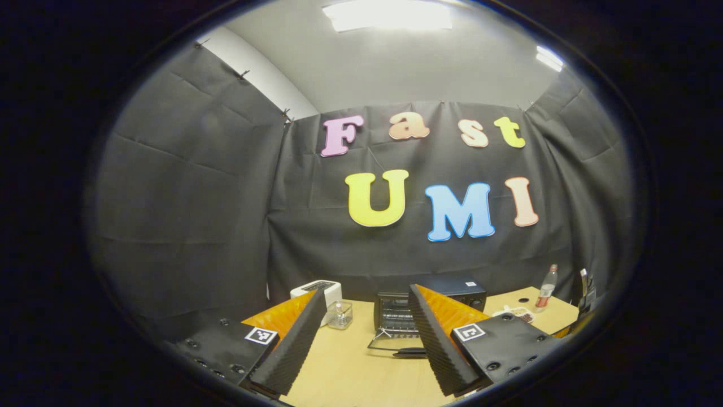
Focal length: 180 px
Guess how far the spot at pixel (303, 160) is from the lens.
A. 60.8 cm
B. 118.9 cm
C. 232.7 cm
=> B. 118.9 cm
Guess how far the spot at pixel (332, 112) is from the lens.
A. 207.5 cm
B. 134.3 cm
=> B. 134.3 cm
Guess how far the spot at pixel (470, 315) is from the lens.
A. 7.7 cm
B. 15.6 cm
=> A. 7.7 cm
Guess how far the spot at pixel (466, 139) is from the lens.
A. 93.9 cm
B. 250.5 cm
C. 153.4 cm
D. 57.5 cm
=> A. 93.9 cm
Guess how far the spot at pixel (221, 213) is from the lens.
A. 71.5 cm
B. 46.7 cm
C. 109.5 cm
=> A. 71.5 cm
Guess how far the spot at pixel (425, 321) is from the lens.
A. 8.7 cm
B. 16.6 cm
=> A. 8.7 cm
